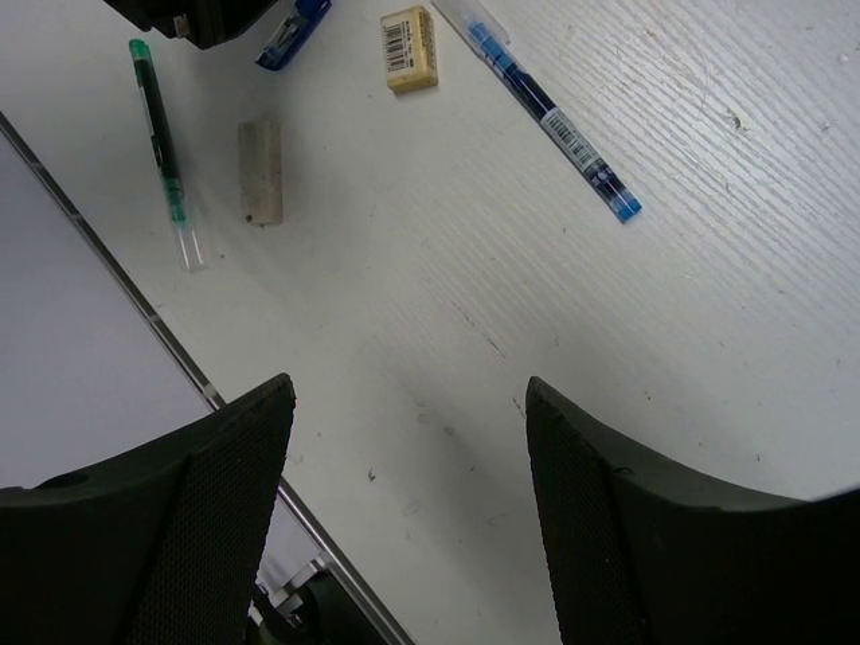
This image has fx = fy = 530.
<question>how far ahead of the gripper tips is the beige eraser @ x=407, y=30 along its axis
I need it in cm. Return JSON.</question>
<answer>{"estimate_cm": 17.9}</answer>
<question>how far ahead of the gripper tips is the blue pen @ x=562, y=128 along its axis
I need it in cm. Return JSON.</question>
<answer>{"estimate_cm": 12.9}</answer>
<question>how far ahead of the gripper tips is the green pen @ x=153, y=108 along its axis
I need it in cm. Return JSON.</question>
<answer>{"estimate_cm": 21.9}</answer>
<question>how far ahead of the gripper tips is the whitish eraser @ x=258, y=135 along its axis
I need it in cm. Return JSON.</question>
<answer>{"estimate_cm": 17.8}</answer>
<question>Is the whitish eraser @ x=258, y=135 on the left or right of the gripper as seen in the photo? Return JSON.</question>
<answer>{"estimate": "left"}</answer>
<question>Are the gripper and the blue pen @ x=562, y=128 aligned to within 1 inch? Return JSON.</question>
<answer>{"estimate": false}</answer>
